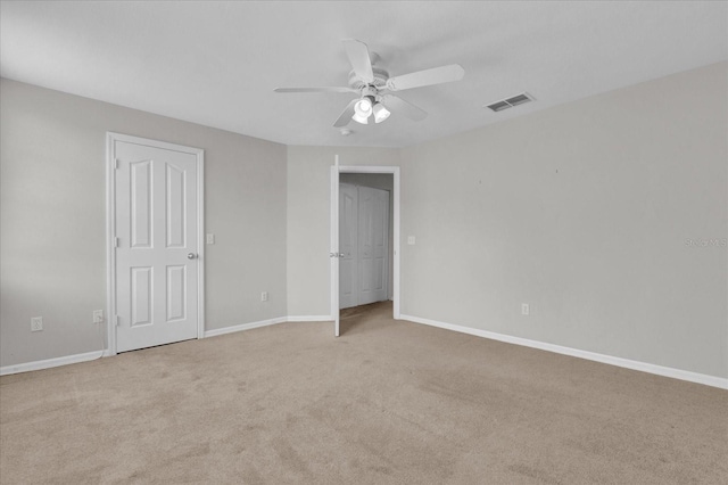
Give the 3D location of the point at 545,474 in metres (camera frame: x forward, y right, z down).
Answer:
(1.59, 0.87, 1.11)

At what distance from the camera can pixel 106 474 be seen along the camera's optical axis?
159cm

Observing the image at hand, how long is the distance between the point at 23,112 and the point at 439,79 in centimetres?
349

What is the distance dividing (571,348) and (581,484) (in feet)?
6.70

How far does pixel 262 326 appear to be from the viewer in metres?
4.40

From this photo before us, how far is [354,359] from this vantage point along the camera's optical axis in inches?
124

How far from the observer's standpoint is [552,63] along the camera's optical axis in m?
2.55

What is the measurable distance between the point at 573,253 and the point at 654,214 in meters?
0.69

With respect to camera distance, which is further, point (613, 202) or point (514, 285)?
point (514, 285)

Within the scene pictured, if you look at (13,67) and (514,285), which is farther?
(514,285)

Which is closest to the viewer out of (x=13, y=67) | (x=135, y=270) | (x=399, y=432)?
(x=399, y=432)

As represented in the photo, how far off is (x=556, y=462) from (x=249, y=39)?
10.1ft

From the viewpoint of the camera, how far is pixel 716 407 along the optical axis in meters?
2.25

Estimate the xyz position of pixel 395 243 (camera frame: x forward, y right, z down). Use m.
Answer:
(4.86, 0.46, 0.01)

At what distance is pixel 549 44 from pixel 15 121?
4.29m

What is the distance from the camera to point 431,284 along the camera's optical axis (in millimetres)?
4500

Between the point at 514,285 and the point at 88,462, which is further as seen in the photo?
the point at 514,285

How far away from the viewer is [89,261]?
316 centimetres

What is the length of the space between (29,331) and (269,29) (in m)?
3.21

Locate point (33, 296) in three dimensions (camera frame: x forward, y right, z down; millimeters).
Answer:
(2895, -2870, 469)

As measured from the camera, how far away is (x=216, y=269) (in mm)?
4031

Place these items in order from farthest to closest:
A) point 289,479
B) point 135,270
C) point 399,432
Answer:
point 135,270 > point 399,432 > point 289,479

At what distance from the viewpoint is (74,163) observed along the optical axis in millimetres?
3092
